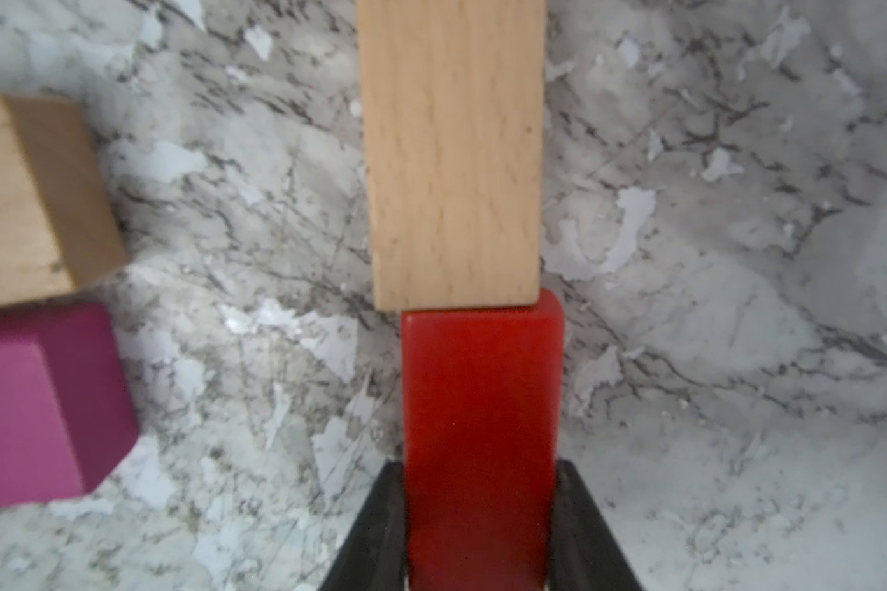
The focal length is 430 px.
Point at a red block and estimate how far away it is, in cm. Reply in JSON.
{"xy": [480, 430], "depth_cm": 7.9}
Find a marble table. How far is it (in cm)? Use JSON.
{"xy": [812, 212], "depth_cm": 9.4}
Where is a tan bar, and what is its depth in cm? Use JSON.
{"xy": [452, 86], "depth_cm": 6.7}
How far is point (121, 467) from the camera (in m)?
0.091
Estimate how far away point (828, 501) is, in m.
0.113
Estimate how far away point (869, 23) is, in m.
0.086
